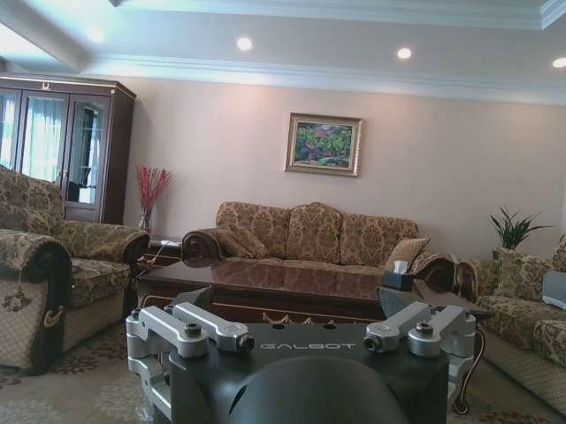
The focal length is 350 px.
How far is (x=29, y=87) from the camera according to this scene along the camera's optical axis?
3.52 meters

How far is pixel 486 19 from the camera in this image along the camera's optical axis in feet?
8.85

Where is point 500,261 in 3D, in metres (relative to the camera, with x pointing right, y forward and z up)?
(1.556, 2.409, -0.338)

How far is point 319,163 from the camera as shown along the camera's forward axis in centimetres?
373.3

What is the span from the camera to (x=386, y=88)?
12.137ft

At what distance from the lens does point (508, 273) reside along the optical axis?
232.4 cm

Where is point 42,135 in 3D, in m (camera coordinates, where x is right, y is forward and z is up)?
(-2.448, 3.561, 0.815)

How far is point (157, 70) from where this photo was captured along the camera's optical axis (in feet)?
12.68

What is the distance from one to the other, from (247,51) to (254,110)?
596 mm

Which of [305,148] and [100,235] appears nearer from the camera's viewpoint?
[100,235]

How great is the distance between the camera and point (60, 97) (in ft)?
11.48

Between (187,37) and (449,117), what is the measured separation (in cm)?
281.0

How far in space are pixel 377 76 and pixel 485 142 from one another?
1.34m

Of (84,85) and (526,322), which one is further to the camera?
(84,85)

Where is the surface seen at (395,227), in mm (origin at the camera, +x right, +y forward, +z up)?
(1141, 3367, -132)

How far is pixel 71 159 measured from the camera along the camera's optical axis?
3520 millimetres

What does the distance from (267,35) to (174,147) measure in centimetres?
153.4

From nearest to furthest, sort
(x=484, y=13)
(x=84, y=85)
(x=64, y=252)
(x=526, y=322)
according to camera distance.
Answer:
(x=64, y=252)
(x=526, y=322)
(x=484, y=13)
(x=84, y=85)

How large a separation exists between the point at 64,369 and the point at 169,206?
2324mm

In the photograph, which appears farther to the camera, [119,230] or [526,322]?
[119,230]

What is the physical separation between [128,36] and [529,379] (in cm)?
420.6

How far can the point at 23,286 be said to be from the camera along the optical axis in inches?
57.84

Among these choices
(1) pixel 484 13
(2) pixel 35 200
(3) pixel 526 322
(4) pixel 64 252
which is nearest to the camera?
(4) pixel 64 252
